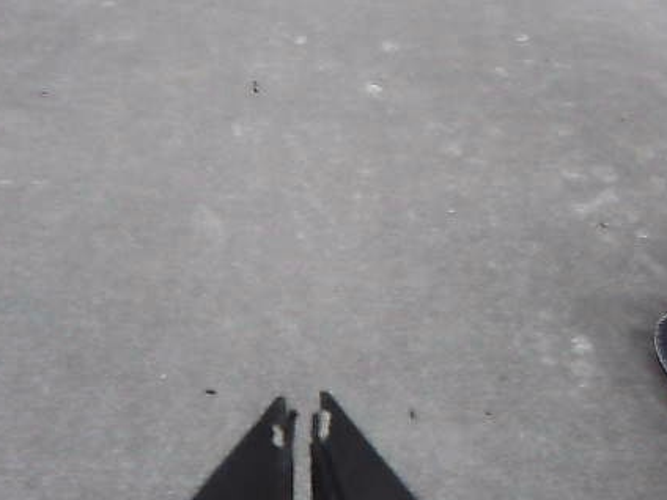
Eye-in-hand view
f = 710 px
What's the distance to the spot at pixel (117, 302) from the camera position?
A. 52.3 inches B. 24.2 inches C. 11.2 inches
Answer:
C. 11.2 inches
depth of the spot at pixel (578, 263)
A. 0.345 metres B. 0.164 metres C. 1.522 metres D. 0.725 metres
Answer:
A. 0.345 metres
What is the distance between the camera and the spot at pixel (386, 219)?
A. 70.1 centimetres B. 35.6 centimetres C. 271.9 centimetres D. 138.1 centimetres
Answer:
B. 35.6 centimetres
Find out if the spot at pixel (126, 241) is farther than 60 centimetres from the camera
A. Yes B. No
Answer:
B. No
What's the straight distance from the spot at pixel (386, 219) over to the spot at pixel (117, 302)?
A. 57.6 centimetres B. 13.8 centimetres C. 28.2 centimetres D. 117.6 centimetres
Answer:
B. 13.8 centimetres
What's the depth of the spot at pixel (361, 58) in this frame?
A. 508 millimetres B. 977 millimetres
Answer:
A. 508 millimetres
